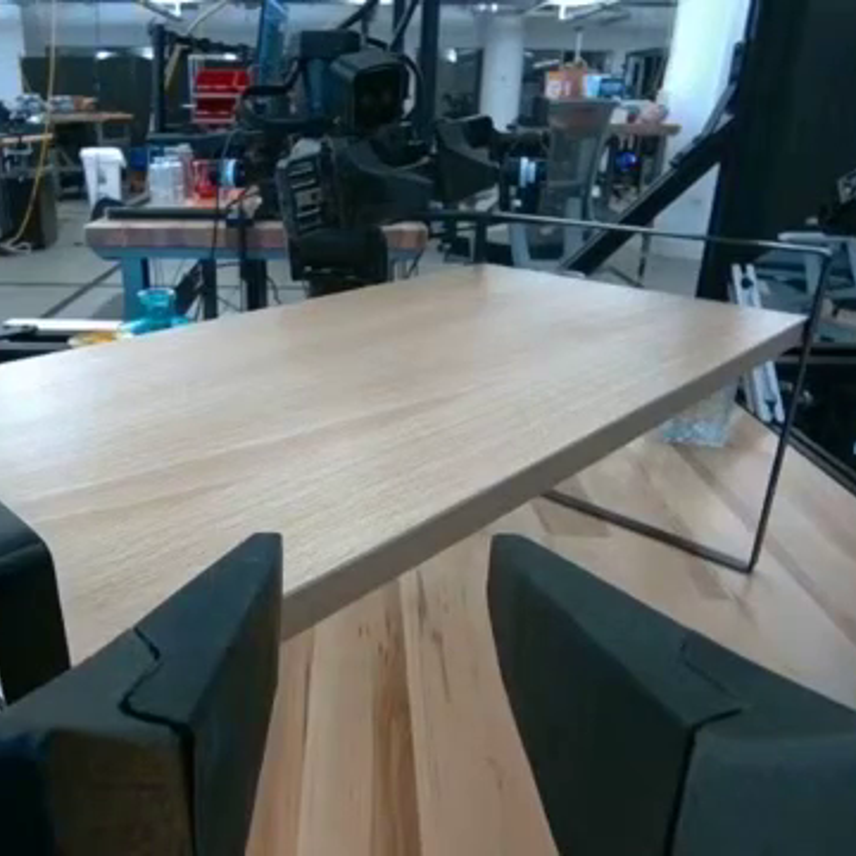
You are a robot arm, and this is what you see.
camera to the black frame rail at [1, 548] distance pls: Around 11 centimetres.
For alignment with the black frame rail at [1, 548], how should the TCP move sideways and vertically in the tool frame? Just 6 centimetres to the left and 0 centimetres up.
